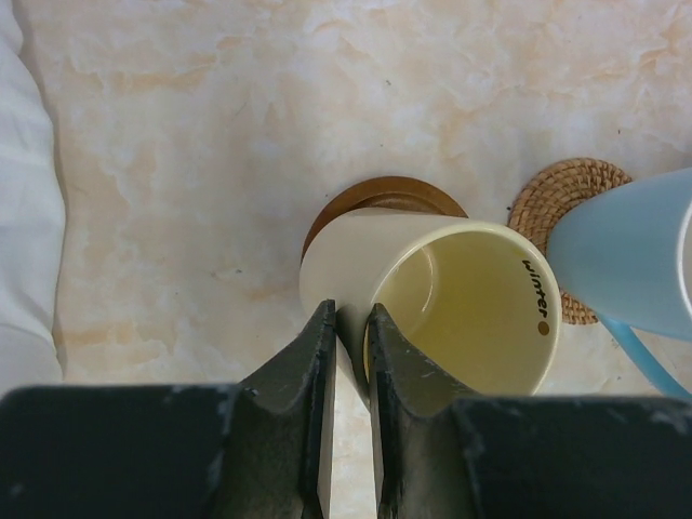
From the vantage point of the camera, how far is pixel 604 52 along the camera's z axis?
0.275 m

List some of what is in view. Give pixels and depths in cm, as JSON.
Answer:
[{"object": "cream-yellow cup", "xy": [455, 304], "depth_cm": 21.0}, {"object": "dark coaster", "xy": [372, 194], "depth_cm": 24.3}, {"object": "light blue cup", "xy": [633, 260], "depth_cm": 18.6}, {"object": "woven coaster", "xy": [562, 194], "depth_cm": 26.8}]

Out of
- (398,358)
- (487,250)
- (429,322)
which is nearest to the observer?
(398,358)

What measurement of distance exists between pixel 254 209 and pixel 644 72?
273 mm

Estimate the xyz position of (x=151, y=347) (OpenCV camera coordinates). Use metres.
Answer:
(-0.113, 0.049, 0.237)

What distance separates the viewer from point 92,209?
0.757 ft

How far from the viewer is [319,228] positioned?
0.240 m

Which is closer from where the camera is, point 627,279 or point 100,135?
point 627,279

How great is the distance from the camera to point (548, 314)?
15.8 centimetres

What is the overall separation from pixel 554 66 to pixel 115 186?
0.278 m

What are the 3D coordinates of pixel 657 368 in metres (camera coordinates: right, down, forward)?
(0.163, 0.057, 0.222)

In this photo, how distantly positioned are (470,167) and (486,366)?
13.5cm

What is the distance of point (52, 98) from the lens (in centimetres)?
22.6

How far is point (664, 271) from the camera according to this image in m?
0.169

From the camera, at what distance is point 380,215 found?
0.201 metres

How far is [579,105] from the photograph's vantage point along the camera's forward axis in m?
0.273

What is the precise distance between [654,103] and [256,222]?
275 mm

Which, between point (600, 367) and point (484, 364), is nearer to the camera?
point (484, 364)
